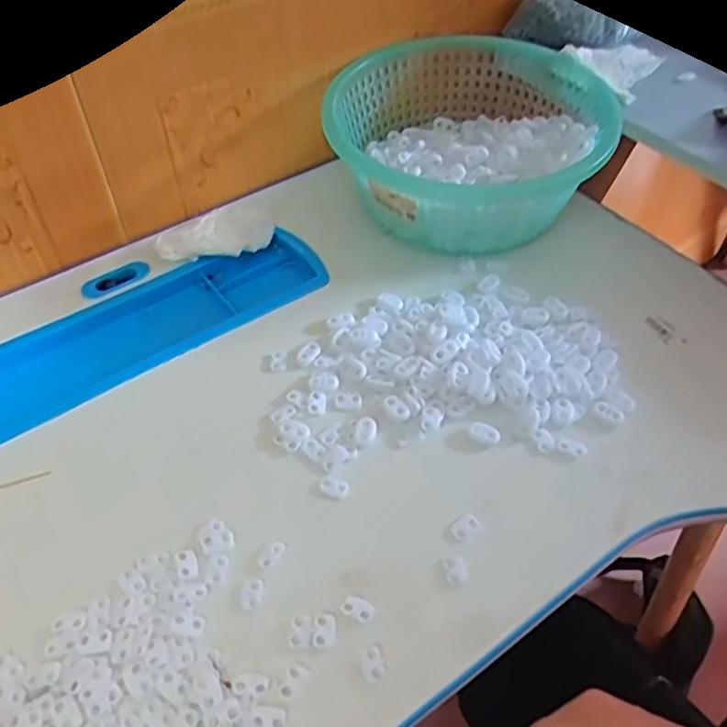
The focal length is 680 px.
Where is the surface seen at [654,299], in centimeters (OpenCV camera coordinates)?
(27.2, -6.0, 63.6)

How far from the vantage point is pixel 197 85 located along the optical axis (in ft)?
1.761

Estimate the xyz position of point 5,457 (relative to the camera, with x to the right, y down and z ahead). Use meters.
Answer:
(-0.236, 0.062, 0.448)

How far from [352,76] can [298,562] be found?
412 mm

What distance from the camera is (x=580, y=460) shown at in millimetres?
447

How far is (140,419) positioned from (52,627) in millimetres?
142

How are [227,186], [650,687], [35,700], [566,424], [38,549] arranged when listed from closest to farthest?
[35,700] → [38,549] → [566,424] → [650,687] → [227,186]

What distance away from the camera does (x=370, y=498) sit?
0.423 metres

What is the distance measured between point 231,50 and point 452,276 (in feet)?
0.821

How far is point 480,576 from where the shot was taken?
1.281ft

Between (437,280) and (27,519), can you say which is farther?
(437,280)

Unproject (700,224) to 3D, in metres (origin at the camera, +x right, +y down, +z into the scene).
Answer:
(0.765, -0.315, 1.542)

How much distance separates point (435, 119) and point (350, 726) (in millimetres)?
538

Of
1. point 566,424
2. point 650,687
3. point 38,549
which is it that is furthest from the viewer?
point 650,687

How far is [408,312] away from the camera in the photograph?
0.528 meters

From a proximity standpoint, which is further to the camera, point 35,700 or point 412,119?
point 412,119

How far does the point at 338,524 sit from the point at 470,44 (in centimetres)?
46.1

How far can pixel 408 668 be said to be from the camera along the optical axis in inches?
14.13

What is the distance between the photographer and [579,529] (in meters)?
0.427

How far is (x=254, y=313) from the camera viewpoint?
54.4 cm

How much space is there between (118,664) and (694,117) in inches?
25.34

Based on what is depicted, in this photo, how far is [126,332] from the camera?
537 millimetres

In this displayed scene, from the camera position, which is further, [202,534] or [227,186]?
[227,186]
